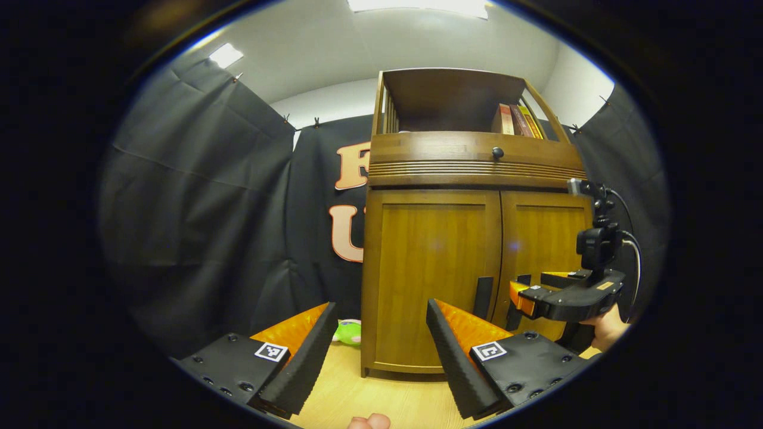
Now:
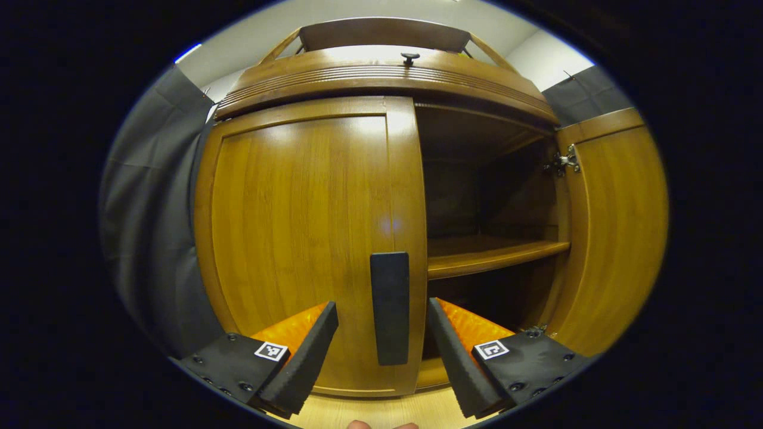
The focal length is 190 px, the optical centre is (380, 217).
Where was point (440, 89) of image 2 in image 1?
[516, 184]
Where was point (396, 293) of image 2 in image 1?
[484, 296]
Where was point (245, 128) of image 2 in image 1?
[400, 202]
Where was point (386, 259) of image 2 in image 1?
[483, 281]
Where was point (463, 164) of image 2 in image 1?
hidden
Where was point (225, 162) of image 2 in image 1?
[388, 223]
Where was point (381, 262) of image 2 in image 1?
[480, 282]
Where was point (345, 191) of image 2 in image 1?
[464, 247]
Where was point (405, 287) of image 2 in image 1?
[488, 294]
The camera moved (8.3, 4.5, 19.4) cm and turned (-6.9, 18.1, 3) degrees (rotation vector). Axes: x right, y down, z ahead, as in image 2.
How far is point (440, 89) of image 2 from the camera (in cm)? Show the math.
In image 1: (516, 184)
Lens distortion: too large to triangulate
Estimated depth ≈ 17.1 cm
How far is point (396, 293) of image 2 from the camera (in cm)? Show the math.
In image 1: (484, 296)
Lens distortion: too large to triangulate
Estimated depth ≈ 14.8 cm
